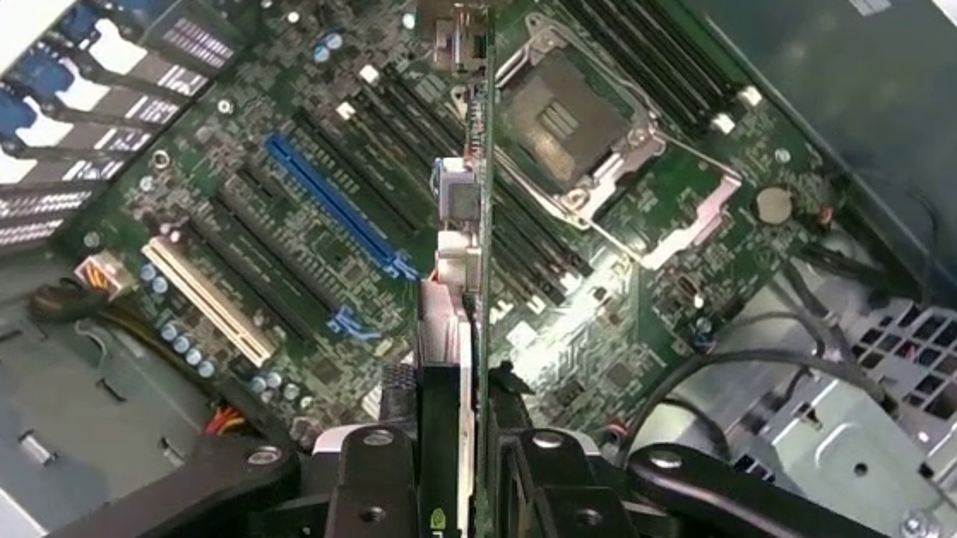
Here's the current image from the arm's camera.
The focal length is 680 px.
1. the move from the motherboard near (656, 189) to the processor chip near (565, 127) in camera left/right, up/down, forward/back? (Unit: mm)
Left by 49 mm; up by 33 mm; back by 2 mm
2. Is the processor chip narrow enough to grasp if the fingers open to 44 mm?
No
